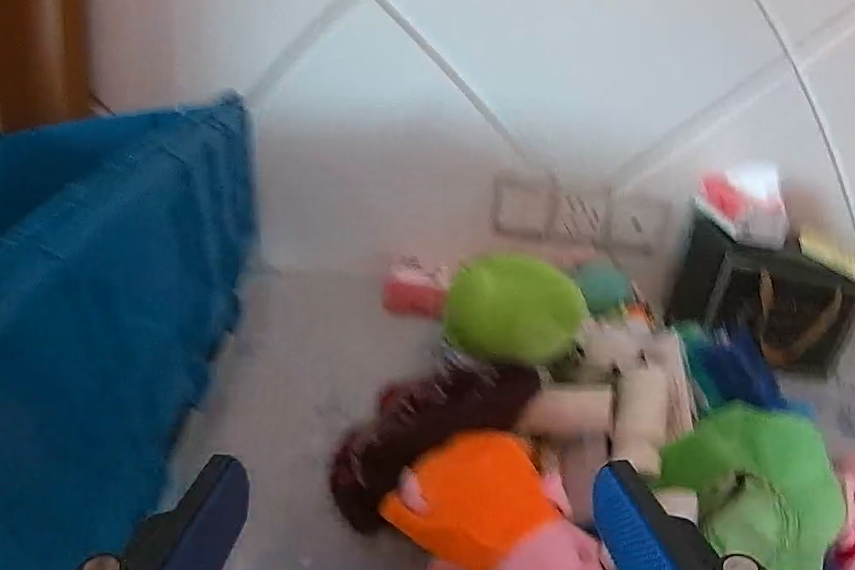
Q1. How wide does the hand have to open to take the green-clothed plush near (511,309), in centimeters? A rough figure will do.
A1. 12

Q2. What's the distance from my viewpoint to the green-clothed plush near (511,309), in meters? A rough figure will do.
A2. 0.42

